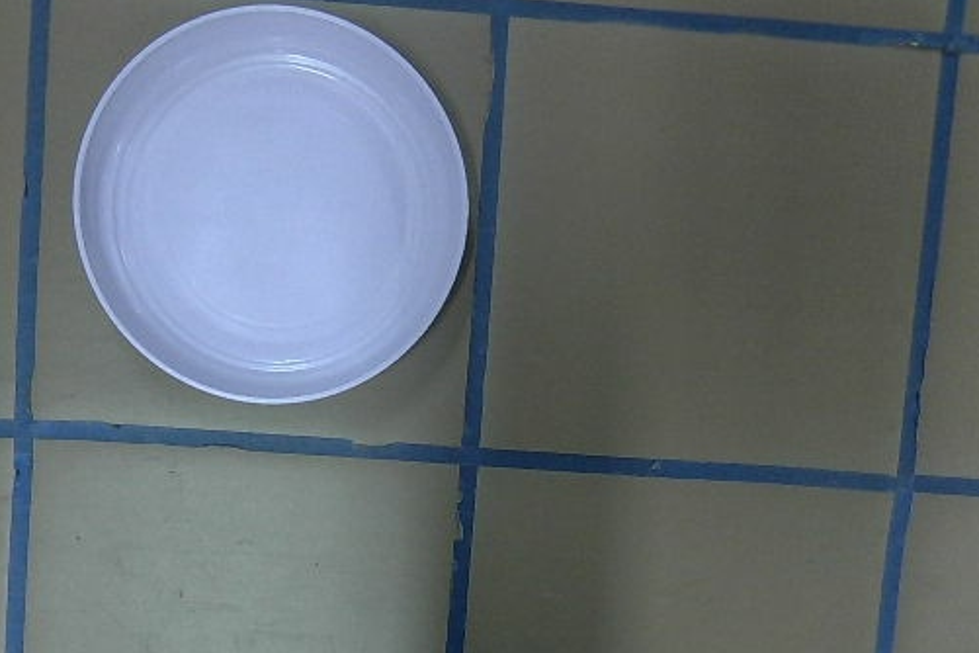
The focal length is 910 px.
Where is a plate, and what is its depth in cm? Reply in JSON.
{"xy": [270, 188], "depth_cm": 48.0}
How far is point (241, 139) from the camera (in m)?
0.478
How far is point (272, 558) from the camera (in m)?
0.502
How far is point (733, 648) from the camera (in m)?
0.510
